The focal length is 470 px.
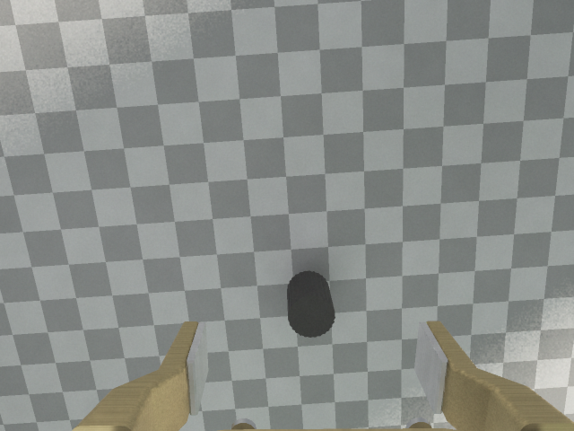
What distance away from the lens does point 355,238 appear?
188mm

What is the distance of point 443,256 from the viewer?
19.1cm

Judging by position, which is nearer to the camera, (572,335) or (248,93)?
(248,93)

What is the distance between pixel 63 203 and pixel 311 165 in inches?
3.86

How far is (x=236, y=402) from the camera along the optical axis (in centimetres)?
21.1

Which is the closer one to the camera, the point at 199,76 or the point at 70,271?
the point at 199,76

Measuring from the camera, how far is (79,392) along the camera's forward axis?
0.682ft

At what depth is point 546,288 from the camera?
19.7 centimetres

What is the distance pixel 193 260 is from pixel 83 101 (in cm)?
7.3

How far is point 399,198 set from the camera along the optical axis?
0.603 ft

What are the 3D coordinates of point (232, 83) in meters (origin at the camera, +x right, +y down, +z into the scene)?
(-0.020, -0.048, 0.170)

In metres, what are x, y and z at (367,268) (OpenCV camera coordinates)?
(0.033, 0.022, 0.192)

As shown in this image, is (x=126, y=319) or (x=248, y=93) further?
(x=126, y=319)

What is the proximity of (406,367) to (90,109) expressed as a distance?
0.169m

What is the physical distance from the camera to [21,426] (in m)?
0.213

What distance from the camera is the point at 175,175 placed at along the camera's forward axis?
179 mm

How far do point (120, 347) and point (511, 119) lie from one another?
0.603ft
